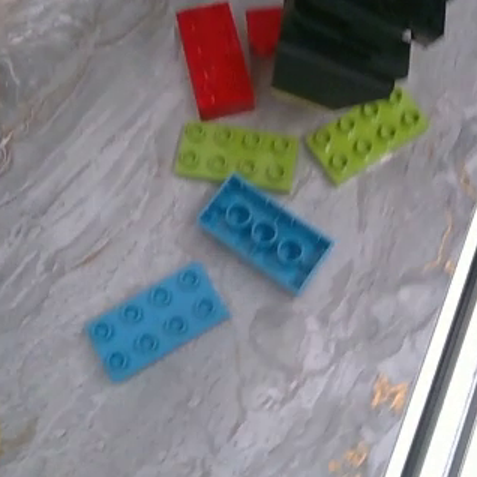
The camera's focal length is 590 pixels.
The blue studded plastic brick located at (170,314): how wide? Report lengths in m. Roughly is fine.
0.03 metres

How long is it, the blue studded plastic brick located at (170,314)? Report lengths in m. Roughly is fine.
0.06 metres

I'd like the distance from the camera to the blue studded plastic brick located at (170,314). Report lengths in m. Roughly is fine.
0.29 metres

